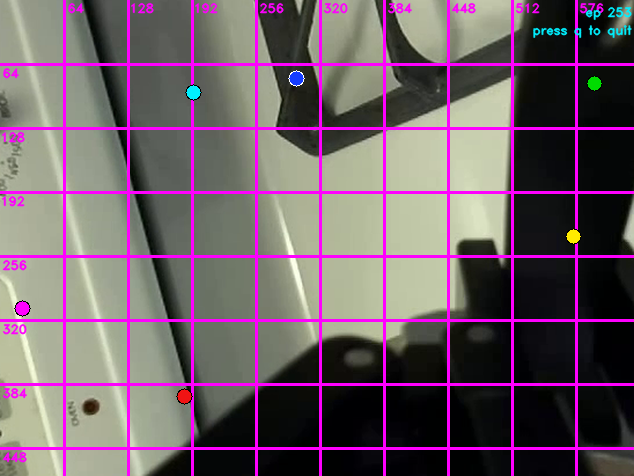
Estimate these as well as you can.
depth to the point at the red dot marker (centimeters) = 49
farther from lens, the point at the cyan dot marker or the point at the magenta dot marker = point at the cyan dot marker
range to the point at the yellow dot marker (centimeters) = 14
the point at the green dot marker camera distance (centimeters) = 12
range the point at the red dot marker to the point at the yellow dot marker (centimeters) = 38
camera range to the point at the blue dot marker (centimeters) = 51
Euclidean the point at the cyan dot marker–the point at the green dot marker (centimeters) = 47
